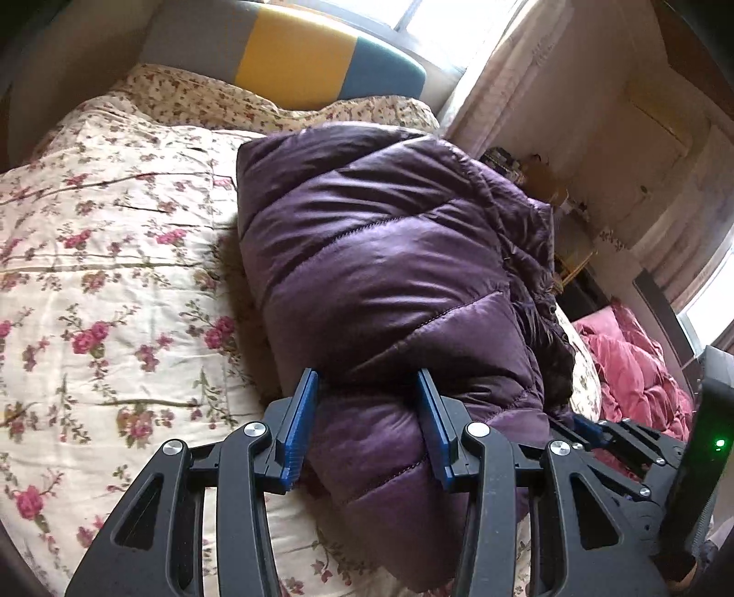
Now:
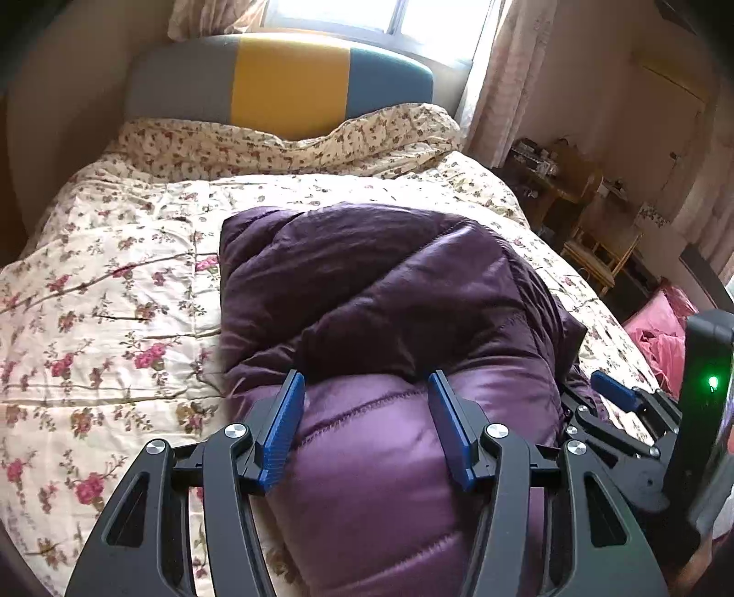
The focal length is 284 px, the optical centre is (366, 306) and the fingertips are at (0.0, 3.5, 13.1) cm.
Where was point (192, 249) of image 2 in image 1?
[209, 170]
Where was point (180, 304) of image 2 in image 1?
[199, 205]
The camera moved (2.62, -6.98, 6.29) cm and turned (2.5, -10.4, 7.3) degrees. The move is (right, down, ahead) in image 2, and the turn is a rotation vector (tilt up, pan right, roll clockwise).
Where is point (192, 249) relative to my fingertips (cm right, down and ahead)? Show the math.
Match in image 1: (209, 170)
Lens distortion: too large to triangulate
Estimated depth ≈ 24.8 cm
Right of the camera ≈ -17.9 cm
Down from the camera ≈ -5.9 cm
Offset = (right, down, depth) − fingertips = (-17.9, -5.9, 24.8) − (0.0, 3.5, 13.1) = (-17.9, -9.4, 11.7) cm
Would the fingertips close on that exact spot? no
